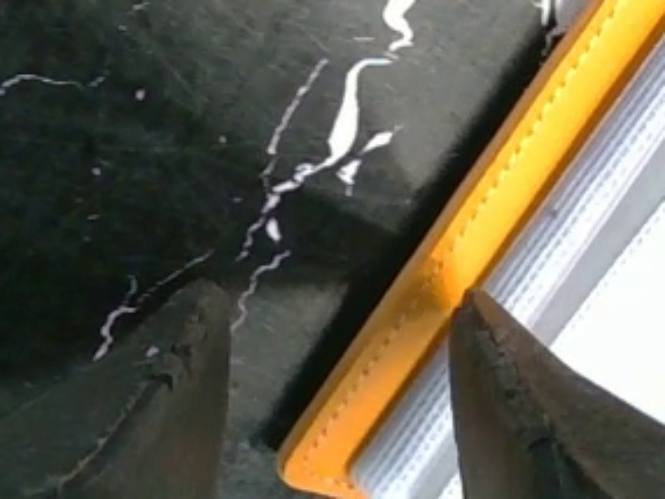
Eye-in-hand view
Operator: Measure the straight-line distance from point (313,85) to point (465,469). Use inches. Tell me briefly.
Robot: Close to 2.2 inches.
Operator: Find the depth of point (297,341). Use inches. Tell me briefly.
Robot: 6.3 inches, roughly.
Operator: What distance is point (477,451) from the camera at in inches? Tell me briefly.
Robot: 4.4 inches or so.
